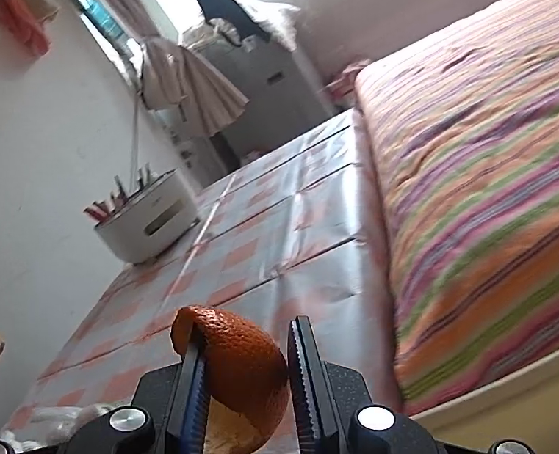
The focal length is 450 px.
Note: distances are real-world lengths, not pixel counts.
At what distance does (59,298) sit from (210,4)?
147.0 centimetres

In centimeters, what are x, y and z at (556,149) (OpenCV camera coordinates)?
(25.3, -6.9, 35.1)

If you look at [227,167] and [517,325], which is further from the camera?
[227,167]

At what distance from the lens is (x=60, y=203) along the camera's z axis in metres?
1.125

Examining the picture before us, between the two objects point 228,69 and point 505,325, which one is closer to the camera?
point 505,325

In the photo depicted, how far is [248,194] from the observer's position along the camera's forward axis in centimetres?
88.1

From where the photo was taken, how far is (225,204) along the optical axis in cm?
92.2

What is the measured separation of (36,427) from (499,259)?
54.7 centimetres

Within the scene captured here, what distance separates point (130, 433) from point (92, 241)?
1.205 m

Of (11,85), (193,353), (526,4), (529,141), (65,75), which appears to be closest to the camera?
(193,353)

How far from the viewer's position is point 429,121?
624 millimetres

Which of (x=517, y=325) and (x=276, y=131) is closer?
(x=517, y=325)

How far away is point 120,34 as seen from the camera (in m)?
1.720

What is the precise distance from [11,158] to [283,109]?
147.0 centimetres

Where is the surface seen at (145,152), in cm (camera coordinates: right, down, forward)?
(-50.3, -28.3, 163.4)

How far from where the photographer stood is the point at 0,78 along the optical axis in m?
1.073

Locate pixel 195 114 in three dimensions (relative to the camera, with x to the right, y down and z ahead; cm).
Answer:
(-36.3, -49.3, 191.8)

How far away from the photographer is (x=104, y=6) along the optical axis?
1671 mm

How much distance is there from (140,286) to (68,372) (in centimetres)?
22.1

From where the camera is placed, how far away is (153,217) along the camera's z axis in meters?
0.846

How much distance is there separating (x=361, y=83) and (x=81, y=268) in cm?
98.3

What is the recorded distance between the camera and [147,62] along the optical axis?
5.740 ft

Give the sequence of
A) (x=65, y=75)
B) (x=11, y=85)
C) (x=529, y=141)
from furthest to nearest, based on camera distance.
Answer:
(x=65, y=75)
(x=11, y=85)
(x=529, y=141)
